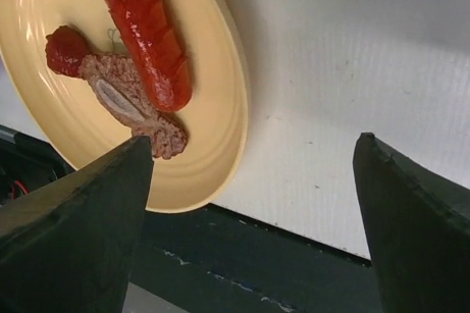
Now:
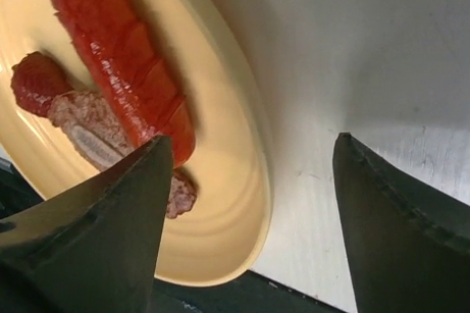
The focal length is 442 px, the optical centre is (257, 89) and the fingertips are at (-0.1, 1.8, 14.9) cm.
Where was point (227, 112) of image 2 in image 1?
[218, 70]
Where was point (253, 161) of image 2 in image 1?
[234, 110]
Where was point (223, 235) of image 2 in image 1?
[201, 173]
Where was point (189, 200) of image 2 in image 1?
[182, 143]
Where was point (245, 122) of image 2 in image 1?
[232, 78]
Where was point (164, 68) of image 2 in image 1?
[174, 35]
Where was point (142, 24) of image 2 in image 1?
[161, 2]
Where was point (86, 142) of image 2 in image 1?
[106, 92]
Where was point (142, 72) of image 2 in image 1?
[159, 34]
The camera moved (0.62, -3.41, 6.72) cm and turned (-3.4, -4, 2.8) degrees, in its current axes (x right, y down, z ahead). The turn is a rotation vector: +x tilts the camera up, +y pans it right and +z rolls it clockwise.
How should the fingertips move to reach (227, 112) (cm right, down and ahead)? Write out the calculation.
Same point in image 1: (218, 70)
Lens distortion: small
Corrected for the turn = (218, 70) rotated by (3.4, 4, -2.8) degrees = (247, 45)
Parallax in y = 45 - 112 = -67 px
Pixels from centre = 45 - 89 = -44 px
Depth = (focal length * move down - pixels from centre * move ahead) / parallax = (442 * (-3.41) - (-44) * 6.72) / (-67) = (-1507.22 - (-295.68)) / (-67) = -1211.54 / (-67) = 18.1 cm
Right of the camera = (x - centre x) * depth / focal length = (227 - 257) * 18.1 / 442 = -1.2 cm
Down from the camera = (y - centre y) * depth / focal length = (112 - 89) * 18.1 / 442 = 0.9 cm
Offset = (right, down, depth) - fingertips = (-1.2, 0.9, 18.1) - (-0.1, 1.8, 14.9) = (-1.1, -0.9, 3.2) cm
Is that point where the fingertips would close? no
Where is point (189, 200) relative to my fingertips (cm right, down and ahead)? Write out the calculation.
Same point in image 1: (182, 143)
Lens distortion: small
Corrected for the turn = (182, 143) rotated by (3.4, 4, -2.8) degrees = (216, 119)
Parallax in y = 119 - 200 = -81 px
Pixels from centre = 119 - 89 = 30 px
Depth = (focal length * move down - pixels from centre * move ahead) / parallax = (442 * (-3.41) - 30 * 6.72) / (-81) = (-1507.22 - 201.6) / (-81) = -1708.82 / (-81) = 21.1 cm
Right of the camera = (x - centre x) * depth / focal length = (189 - 257) * 21.1 / 442 = -3.2 cm
Down from the camera = (y - centre y) * depth / focal length = (200 - 89) * 21.1 / 442 = 5.3 cm
Offset = (right, down, depth) - fingertips = (-3.2, 5.3, 21.1) - (-0.1, 1.8, 14.9) = (-3.1, 3.5, 6.2) cm
Is that point where the fingertips would close? no
